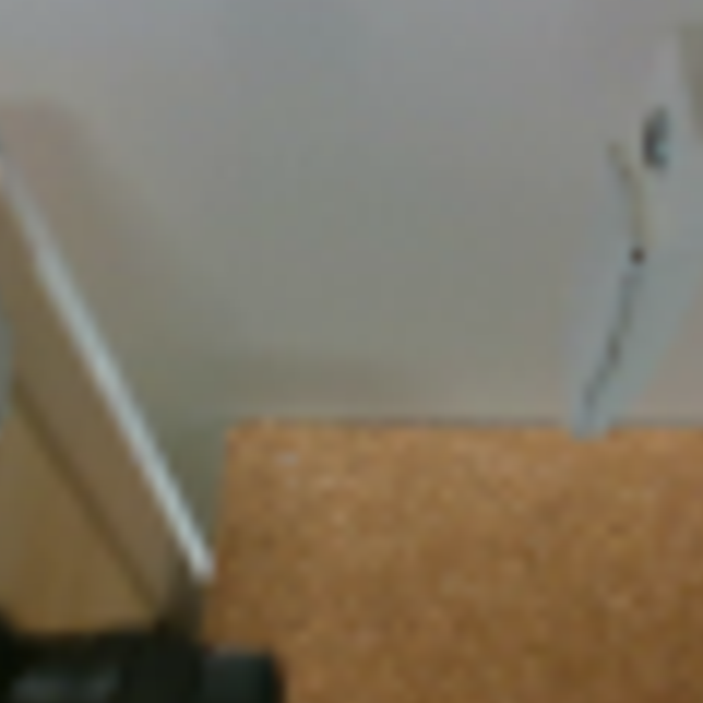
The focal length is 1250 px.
The depth at the surface at (x=232, y=661) is 31 cm.
The surface at (x=220, y=53) and the surface at (x=530, y=494) differ in depth, and the closer of them is the surface at (x=220, y=53).
Along the camera's viewing axis, the surface at (x=160, y=470) is 57 cm out.
The distance between the lens and the surface at (x=280, y=649) is 47 cm.
